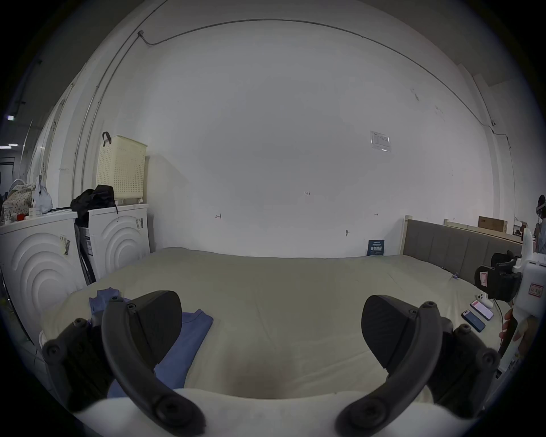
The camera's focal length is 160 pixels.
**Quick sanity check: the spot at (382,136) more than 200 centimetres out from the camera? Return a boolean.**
false

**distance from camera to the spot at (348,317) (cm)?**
around 46.0 centimetres

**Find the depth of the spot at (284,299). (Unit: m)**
around 0.594 metres

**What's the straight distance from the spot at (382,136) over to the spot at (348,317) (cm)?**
around 142.5 centimetres

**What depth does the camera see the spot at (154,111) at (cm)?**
around 102.1 centimetres

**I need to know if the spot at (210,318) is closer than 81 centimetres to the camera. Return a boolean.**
true

